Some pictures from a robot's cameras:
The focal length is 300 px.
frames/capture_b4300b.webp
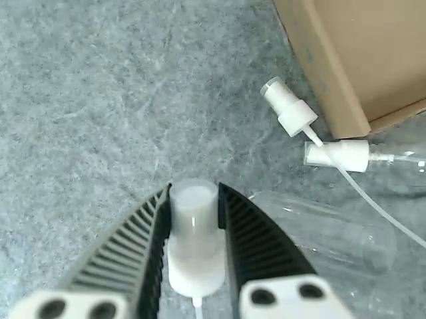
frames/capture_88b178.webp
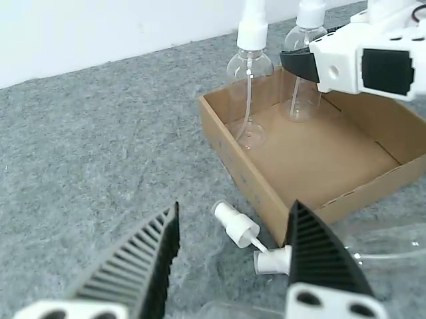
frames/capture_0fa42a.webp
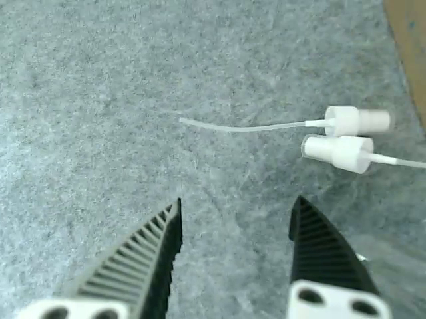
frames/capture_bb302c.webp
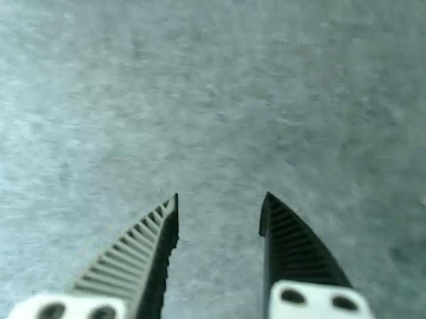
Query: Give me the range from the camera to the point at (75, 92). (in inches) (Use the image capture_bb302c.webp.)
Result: 9.9 inches
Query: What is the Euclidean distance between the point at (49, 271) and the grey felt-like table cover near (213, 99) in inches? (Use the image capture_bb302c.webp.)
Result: 7.6 inches
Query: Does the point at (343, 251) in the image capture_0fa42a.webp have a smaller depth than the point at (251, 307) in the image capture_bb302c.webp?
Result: yes
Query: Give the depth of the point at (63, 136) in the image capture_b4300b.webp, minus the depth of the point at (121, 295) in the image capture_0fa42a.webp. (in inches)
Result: 6.0 inches
